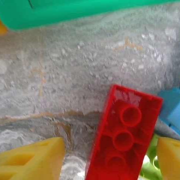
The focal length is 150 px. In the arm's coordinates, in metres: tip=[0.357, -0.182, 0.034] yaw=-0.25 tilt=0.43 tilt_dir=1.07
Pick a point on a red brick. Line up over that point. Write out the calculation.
Red brick: pixel (123, 139)
Going straight down, the gripper lands at: (110, 145)
Offset right in the image ≈ 0.007 m
Offset up in the image ≈ 0.004 m
Image right, in the arm's axes = (cos(yaw), sin(yaw)) = (cos(-0.25), sin(-0.25)) = (0.969, -0.247)
Image up, in the arm's axes = (-sin(yaw), cos(yaw)) = (0.247, 0.969)
Move = offset right × image right + offset up × image up = 0.007 × (0.969, -0.247) + 0.004 × (0.247, 0.969) = (0.008, 0.002) m
Goal = tip + move = (0.357, -0.182) + (0.008, 0.002) = (0.365, -0.180) m
Distance to move = √(0.008² + 0.002²) = 0.008 m
Lined up already (within 0.02 m)? 0.008 < 0.02, so yes
